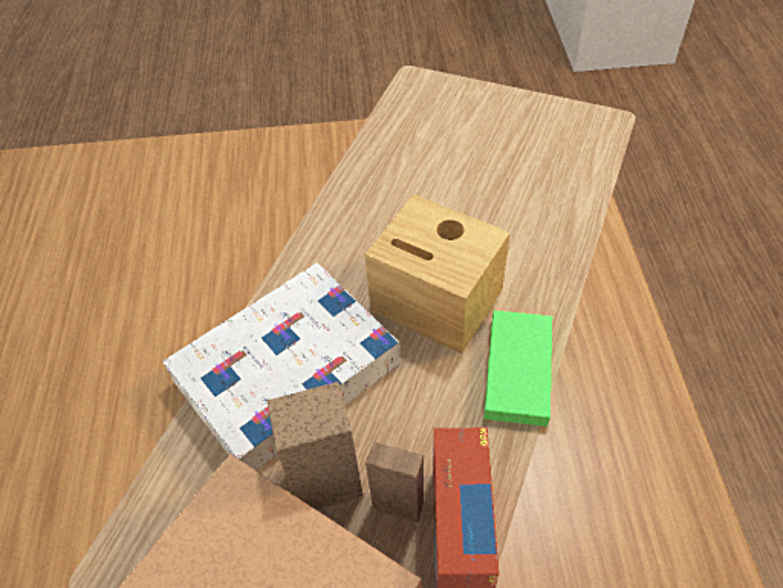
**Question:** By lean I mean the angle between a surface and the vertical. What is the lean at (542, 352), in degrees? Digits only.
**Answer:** 89

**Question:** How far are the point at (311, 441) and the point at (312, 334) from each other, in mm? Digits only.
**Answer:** 153

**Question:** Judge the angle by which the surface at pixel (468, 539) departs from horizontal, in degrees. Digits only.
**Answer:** 0

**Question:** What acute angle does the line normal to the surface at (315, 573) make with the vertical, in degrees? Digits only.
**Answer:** 0

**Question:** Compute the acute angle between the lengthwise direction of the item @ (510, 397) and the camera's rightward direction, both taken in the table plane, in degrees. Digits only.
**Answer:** 81

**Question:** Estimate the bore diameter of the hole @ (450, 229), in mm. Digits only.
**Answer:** 23

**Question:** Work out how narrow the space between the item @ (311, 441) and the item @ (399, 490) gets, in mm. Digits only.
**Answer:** 10

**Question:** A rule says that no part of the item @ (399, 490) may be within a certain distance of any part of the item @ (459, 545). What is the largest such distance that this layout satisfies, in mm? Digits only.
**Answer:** 7

